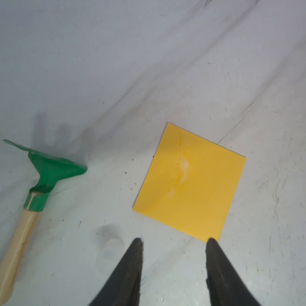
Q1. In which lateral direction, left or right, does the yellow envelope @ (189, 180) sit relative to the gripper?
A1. right

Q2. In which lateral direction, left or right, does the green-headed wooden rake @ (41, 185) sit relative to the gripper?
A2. left

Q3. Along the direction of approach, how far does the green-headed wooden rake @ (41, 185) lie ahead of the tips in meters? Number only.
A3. 0.100

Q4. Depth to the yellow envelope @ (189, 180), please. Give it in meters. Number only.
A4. 0.216

